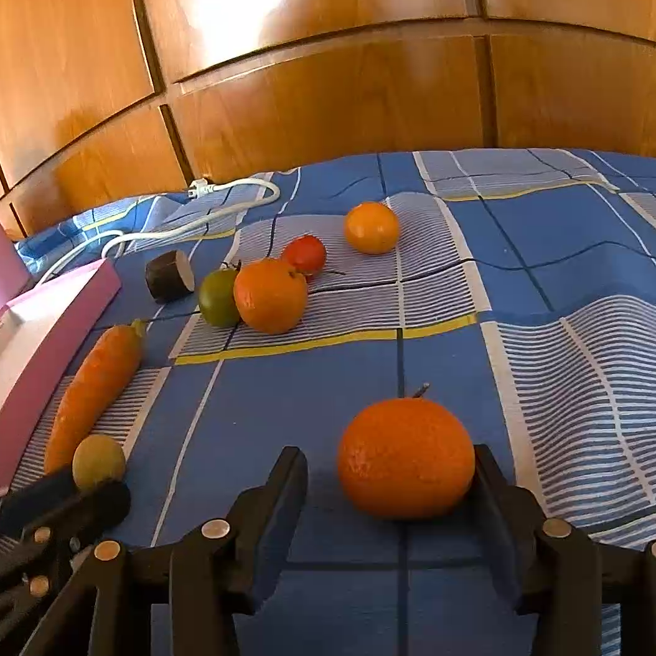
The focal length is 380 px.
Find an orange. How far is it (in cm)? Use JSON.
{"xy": [404, 452], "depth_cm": 9.7}
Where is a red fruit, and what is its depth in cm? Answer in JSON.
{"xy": [304, 250], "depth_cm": 22.1}
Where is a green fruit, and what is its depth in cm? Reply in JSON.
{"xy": [218, 307], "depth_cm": 19.6}
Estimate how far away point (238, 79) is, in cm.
34.4
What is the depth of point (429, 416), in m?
0.10
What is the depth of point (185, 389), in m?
0.17
